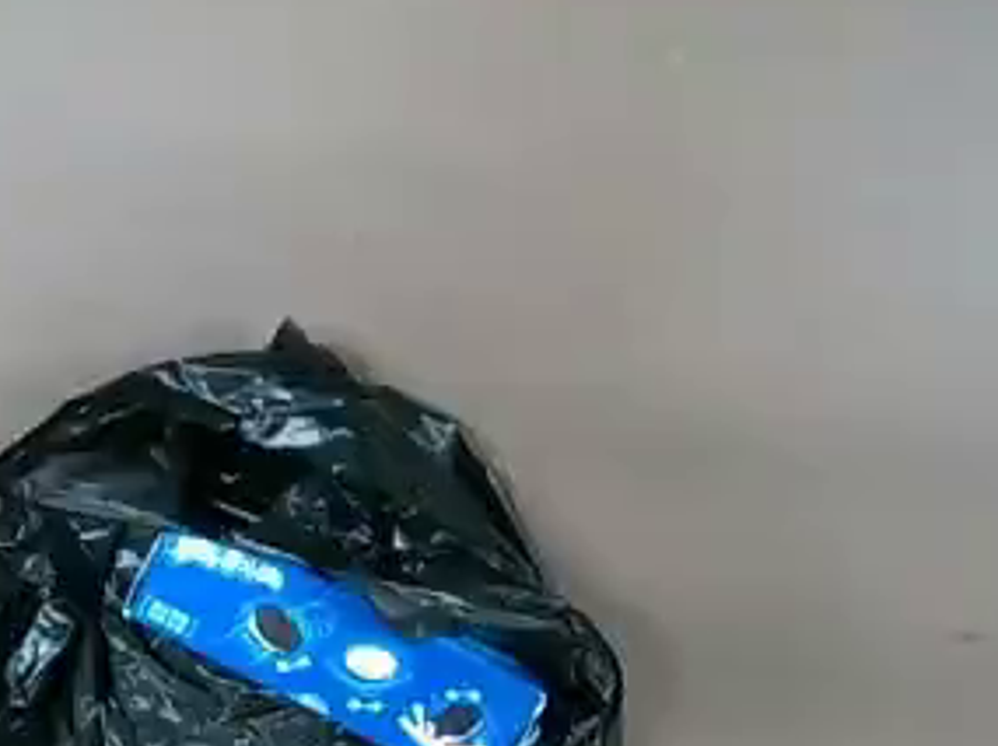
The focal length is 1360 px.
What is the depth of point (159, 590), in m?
0.561
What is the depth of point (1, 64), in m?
0.578
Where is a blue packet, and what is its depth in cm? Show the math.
Location: (442, 702)
Edges: (153, 557), (529, 745)
Size in the image = sqrt((529 - 153)^2 + (745 - 557)^2) = 420 px
Actual size: about 17.6 cm
Depth = focal length * actual size / size in the image = 1360 * 17.6 / 420 = 57.0 cm
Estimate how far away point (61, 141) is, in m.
0.584
